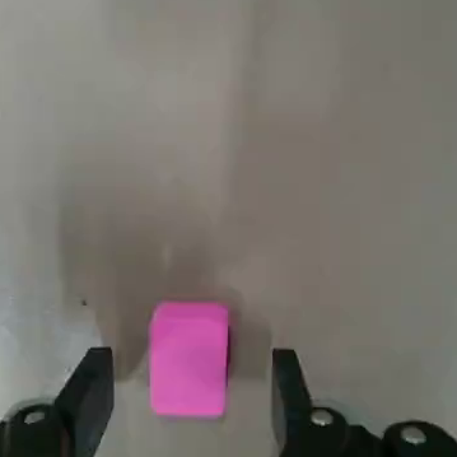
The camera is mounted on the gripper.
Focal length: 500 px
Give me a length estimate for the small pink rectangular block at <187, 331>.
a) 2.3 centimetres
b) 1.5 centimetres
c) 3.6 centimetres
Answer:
c)
